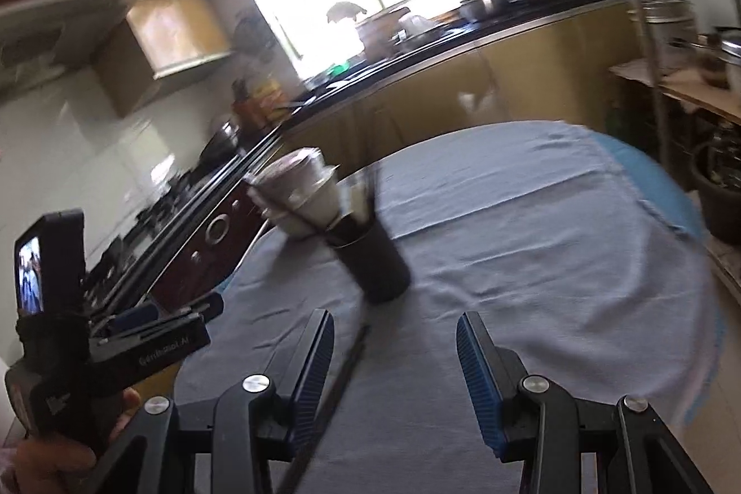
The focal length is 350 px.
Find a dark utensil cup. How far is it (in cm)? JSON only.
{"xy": [371, 257], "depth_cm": 41.3}
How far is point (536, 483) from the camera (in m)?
0.047
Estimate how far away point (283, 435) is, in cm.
6.7
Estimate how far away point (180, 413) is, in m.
0.066
